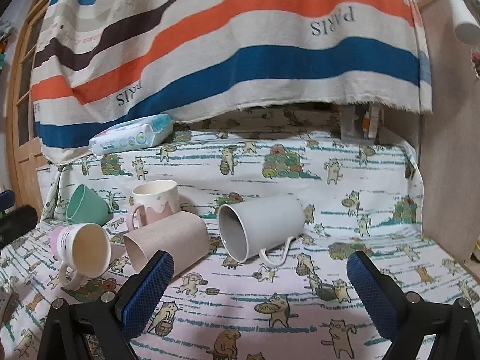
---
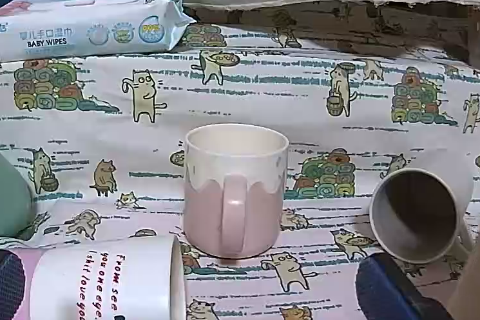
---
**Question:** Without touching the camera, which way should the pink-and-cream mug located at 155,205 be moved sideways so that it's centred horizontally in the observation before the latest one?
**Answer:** right

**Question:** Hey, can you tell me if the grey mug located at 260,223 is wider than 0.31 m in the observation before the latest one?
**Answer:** no

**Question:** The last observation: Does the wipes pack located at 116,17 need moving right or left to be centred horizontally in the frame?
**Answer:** right

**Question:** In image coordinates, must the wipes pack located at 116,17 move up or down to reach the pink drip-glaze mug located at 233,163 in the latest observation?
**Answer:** down

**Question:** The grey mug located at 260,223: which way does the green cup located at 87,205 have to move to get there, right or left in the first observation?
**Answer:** right

